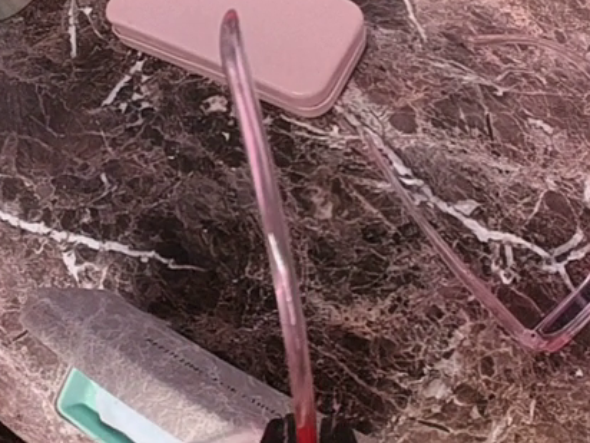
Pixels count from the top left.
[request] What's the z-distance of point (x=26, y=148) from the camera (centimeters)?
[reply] 30.2 cm
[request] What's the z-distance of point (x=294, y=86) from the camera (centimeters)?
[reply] 24.9 cm
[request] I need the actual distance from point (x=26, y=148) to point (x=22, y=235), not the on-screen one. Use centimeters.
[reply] 6.2 cm
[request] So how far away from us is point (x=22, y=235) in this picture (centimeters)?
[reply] 28.7 cm
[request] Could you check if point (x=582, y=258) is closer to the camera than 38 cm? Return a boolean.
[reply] true
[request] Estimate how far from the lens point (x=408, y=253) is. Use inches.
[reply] 9.8 in
